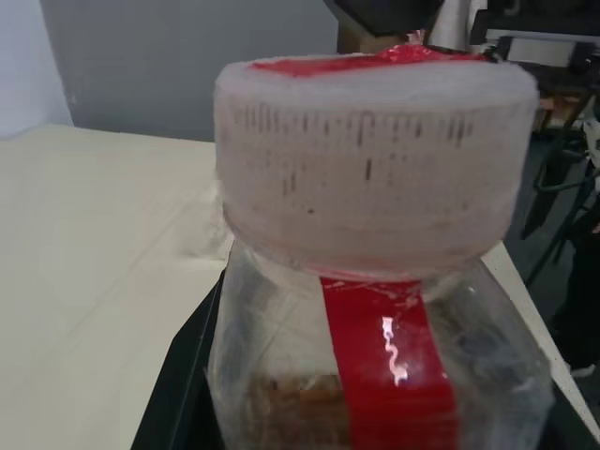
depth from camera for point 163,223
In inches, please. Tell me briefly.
Point 163,223 is at a depth of 16.3 in.

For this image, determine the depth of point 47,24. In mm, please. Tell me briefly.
Point 47,24 lies at roughly 673 mm from the camera.

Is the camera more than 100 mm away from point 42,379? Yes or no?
yes

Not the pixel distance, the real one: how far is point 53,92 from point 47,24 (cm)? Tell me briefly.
distance from point 53,92 to point 47,24 is roughly 12.0 cm

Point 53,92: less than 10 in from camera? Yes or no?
no

